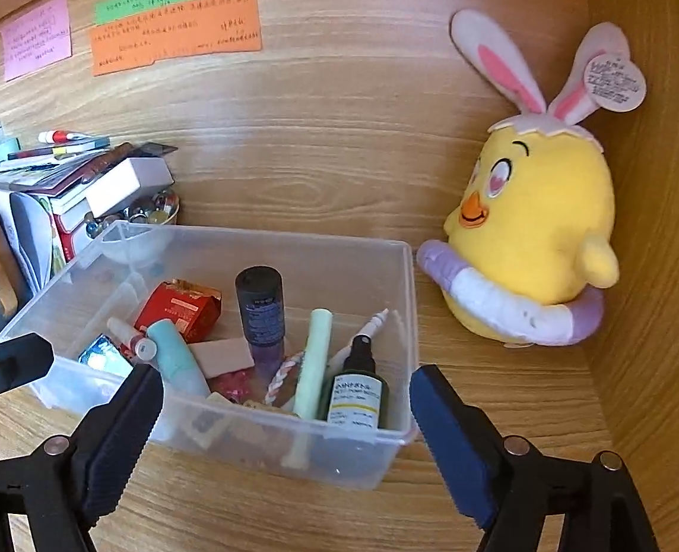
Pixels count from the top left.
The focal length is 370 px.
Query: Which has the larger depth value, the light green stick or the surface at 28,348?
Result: The light green stick.
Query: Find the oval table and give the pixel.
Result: Oval table not found.
